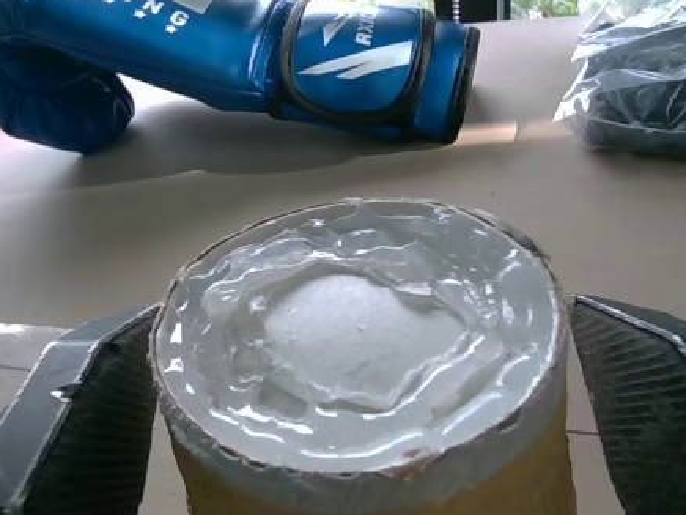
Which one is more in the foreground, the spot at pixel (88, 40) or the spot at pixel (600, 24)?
The spot at pixel (88, 40).
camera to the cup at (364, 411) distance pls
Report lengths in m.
~0.070 metres.
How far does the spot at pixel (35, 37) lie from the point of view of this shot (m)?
~0.280 metres.
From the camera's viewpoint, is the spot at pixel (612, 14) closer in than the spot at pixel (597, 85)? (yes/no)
No.
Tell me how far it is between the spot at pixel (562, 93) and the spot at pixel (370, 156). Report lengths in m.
~0.111 metres.
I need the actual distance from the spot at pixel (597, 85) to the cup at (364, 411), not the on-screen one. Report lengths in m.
~0.246 metres.
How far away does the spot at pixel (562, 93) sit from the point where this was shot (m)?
~0.331 metres.
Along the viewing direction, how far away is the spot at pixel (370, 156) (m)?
~0.305 metres.
